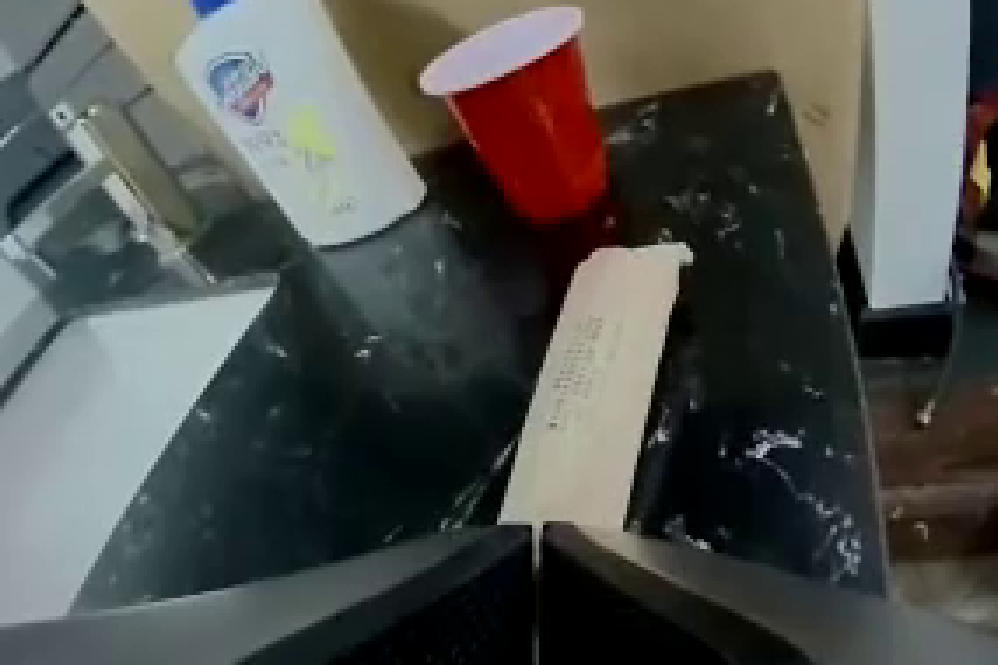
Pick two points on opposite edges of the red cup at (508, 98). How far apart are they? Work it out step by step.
Physical size ≈ 9.0 cm
Edge pixels: (496, 26), (529, 219)
Size in pixels = sqrt((529 - 496)^2 + (219 - 26)^2) = 196 px
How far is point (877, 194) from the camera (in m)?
0.51
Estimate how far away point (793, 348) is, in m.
0.15
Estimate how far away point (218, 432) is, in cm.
21.1
